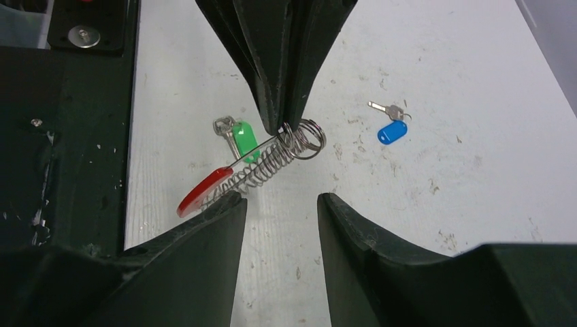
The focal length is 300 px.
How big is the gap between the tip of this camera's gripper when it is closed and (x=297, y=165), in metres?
0.18

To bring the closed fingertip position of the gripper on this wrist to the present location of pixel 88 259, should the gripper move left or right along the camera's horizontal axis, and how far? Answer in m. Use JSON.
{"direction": "left", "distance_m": 0.022}

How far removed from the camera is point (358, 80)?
16.01 inches

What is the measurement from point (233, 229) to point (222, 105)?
24.3cm

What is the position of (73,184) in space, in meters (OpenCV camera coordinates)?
(-0.193, 0.019, 0.265)

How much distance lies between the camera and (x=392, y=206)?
345mm

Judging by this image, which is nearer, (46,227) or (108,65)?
(46,227)

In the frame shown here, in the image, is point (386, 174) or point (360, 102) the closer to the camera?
point (386, 174)

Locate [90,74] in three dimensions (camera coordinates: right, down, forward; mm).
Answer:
(-206, -93, 306)

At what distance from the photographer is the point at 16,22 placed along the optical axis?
30.7cm

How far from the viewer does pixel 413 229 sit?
0.34 m

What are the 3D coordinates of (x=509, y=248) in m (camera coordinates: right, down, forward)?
(0.026, 0.010, 0.034)

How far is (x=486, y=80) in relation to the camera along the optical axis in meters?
0.48

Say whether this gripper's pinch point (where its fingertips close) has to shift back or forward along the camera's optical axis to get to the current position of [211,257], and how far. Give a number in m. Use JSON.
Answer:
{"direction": "back", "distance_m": 0.065}

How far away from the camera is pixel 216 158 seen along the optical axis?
1.020ft

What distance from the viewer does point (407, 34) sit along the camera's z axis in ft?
1.55

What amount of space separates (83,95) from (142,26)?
112mm

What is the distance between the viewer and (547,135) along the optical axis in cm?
47.1

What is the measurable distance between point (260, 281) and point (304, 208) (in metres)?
0.09

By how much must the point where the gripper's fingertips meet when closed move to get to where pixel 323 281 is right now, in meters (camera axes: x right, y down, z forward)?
(0.040, 0.099, 0.143)

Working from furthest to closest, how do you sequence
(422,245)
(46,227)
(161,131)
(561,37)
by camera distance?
(561,37) → (422,245) → (161,131) → (46,227)

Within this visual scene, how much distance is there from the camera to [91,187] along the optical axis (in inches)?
10.57

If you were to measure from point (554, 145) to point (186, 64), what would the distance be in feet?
1.85

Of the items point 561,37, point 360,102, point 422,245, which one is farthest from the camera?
point 561,37

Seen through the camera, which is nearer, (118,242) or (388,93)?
(118,242)

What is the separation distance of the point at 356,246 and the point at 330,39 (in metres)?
0.08

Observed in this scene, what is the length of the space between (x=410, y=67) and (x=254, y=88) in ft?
1.25
